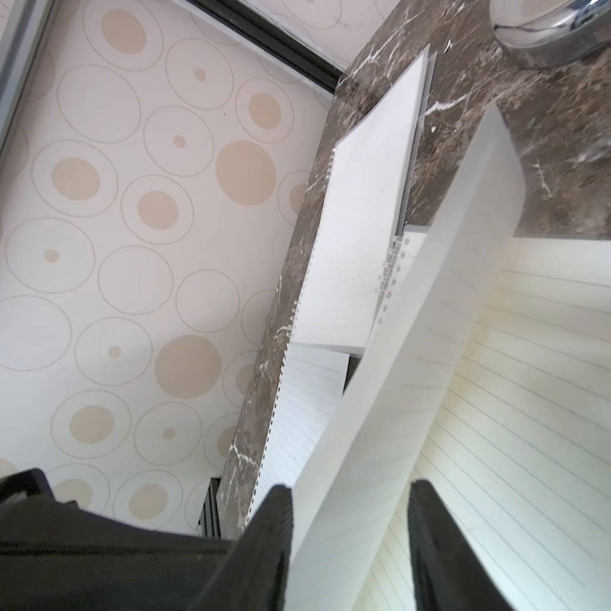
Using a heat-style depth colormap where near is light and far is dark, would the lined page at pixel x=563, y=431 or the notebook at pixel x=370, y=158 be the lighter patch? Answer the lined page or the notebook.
the lined page
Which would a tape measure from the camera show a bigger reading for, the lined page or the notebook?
the notebook
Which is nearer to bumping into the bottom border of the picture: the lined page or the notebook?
the lined page
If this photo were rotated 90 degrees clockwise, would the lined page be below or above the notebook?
below
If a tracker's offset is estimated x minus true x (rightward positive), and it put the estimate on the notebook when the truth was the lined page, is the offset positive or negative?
negative
